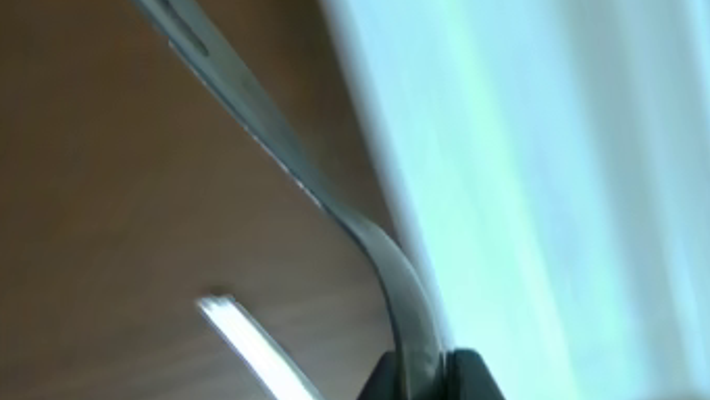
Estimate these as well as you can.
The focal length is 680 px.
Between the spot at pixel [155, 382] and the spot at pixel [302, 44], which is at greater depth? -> The spot at pixel [155, 382]
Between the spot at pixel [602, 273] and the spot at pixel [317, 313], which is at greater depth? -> The spot at pixel [317, 313]
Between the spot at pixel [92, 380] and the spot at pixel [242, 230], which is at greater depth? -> The spot at pixel [92, 380]
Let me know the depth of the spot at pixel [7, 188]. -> 30.0 cm
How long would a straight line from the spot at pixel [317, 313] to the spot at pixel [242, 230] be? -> 4.6 cm
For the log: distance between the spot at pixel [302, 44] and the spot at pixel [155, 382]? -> 16.8 cm
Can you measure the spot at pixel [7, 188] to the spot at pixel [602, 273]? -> 24.4 cm
